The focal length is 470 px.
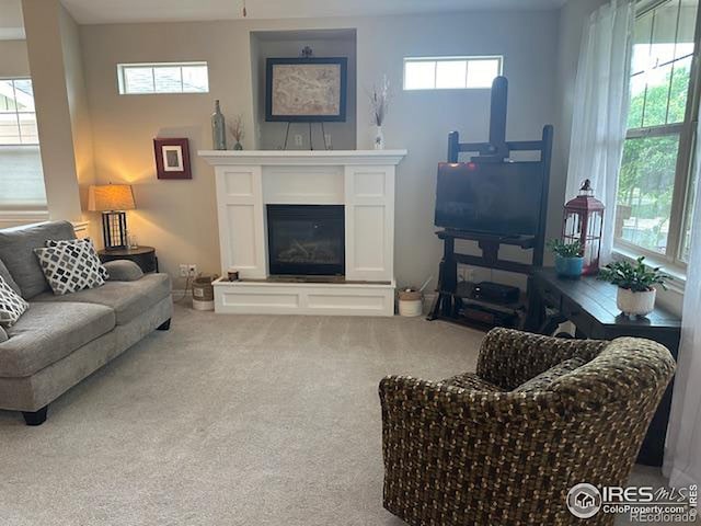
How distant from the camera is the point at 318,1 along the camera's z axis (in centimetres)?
408

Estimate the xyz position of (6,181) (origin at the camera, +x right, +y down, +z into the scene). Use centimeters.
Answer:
(-369, -87, 504)

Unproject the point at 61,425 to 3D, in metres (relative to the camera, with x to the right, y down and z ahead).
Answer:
(-1.58, 0.89, 2.57)

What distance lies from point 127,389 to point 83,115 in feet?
9.77

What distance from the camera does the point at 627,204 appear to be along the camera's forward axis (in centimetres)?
304

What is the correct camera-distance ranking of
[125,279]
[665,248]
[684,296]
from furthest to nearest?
[125,279], [665,248], [684,296]

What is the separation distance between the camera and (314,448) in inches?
92.7

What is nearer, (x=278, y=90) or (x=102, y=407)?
(x=102, y=407)

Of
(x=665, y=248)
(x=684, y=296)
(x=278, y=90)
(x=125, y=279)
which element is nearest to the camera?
(x=684, y=296)

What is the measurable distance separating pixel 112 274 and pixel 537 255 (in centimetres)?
338

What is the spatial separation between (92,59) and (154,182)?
128 centimetres

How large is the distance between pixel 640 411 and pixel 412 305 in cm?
293

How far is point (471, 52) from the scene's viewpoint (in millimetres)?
4223

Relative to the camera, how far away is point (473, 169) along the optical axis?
12.8ft

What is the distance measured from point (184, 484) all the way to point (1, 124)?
484 centimetres

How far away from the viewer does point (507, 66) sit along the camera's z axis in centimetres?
421

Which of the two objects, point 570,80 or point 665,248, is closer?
point 665,248

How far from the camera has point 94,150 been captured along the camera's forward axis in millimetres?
4711

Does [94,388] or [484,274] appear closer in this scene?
[94,388]

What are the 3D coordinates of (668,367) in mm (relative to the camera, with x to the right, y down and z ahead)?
(986, 324, 1458)

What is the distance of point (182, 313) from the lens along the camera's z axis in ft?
14.7

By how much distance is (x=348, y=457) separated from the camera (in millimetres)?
2283

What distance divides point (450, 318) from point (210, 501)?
2.73 m
